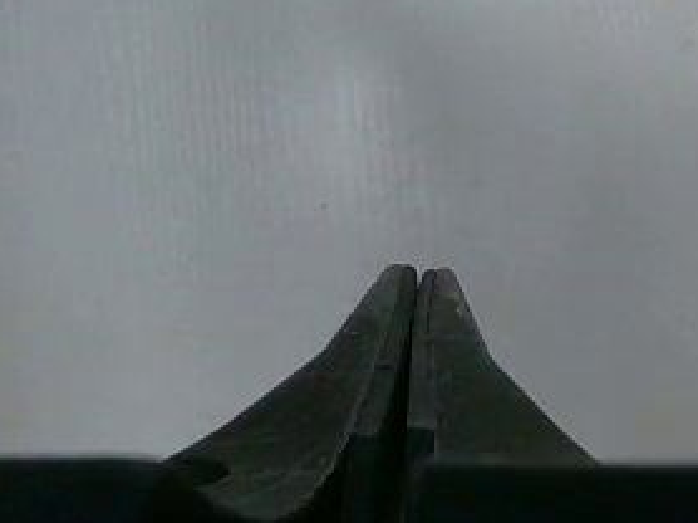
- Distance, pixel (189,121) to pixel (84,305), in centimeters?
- 6.0 centimeters
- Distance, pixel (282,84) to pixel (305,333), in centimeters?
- 7.4 centimeters
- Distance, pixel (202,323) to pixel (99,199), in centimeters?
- 4.7 centimeters
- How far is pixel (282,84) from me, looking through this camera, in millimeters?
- 295 millimeters
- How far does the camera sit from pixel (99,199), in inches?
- 11.6 inches
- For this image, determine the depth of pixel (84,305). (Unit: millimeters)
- 292 millimeters
